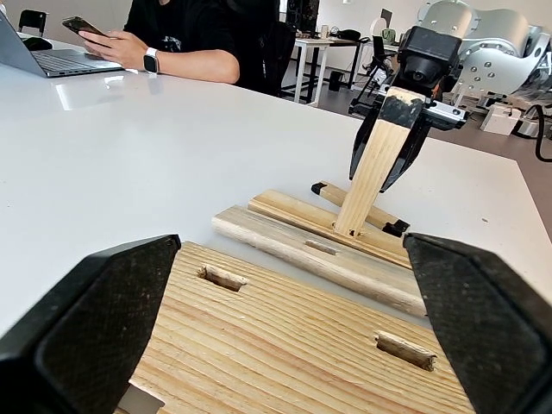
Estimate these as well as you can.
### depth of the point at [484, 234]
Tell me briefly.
Its depth is about 332 millimeters.

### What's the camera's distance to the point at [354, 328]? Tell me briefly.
That's 184 millimeters.

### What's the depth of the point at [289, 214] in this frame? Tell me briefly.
285 millimeters from the camera.

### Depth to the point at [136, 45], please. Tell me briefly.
Estimated at 681 millimeters.

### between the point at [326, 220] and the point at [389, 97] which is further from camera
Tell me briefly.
The point at [326, 220] is the more distant one.

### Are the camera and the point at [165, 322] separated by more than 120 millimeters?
Yes.

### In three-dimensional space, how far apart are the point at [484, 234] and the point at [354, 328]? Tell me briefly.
259 millimeters or so.

